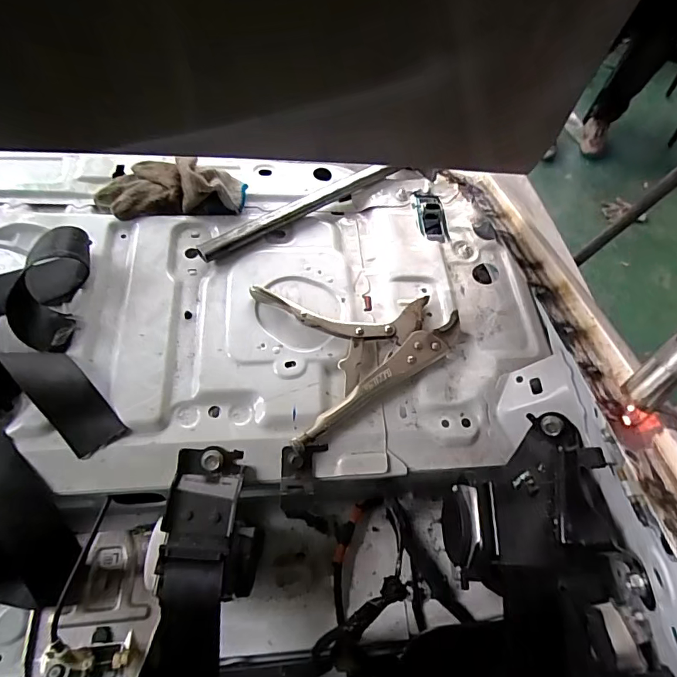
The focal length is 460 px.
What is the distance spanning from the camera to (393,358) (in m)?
0.460

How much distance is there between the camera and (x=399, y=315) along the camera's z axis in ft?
1.625

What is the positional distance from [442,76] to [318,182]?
24.8cm

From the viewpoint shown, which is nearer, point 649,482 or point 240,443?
point 649,482

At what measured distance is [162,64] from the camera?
34.3 cm

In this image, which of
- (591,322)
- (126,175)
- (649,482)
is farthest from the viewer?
(126,175)

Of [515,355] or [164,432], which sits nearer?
[164,432]

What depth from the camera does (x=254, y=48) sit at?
1.082ft

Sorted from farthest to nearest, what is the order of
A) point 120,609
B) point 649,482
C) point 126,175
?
point 126,175 → point 120,609 → point 649,482

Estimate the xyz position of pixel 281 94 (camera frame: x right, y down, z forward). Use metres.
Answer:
(-0.046, -0.196, 0.371)

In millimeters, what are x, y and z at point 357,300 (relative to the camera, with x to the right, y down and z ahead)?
(21, -42, 504)

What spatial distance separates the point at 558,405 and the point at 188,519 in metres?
0.347

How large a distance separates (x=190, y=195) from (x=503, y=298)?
371 mm

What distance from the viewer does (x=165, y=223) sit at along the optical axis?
21.23 inches

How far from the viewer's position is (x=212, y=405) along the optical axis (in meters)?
0.446

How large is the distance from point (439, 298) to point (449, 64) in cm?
23.0

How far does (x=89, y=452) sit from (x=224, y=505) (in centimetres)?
13.4

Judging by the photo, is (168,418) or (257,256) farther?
(257,256)

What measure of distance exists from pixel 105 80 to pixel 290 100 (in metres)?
0.140

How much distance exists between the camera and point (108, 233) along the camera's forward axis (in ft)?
1.754

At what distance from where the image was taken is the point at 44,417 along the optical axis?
1.377 feet

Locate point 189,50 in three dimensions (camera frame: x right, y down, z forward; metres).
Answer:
(-0.108, -0.208, 0.334)

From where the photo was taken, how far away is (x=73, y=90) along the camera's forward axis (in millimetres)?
357
